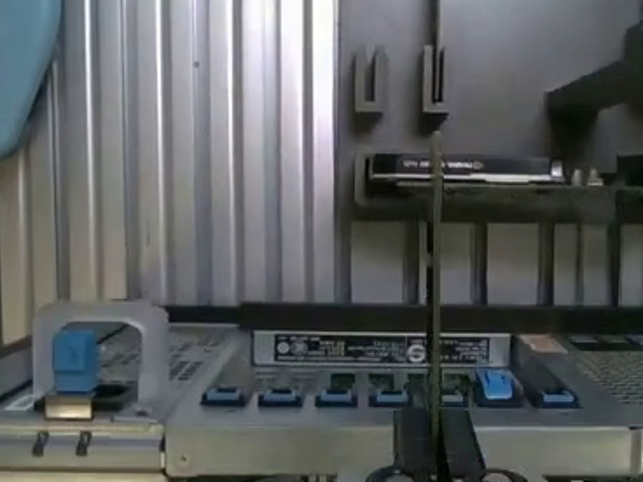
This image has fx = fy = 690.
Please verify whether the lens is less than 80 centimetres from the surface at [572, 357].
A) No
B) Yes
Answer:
B
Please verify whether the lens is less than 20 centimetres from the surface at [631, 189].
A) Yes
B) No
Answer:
B
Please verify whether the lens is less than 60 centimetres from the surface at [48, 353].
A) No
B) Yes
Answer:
B
